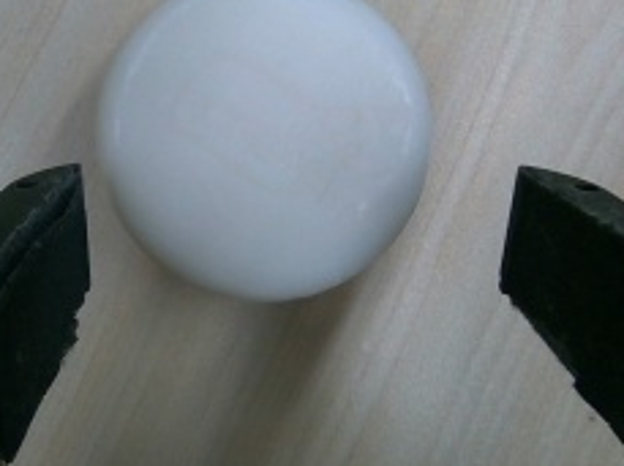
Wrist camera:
- estimated width of the round white soap bar near (262, 129): 61 mm
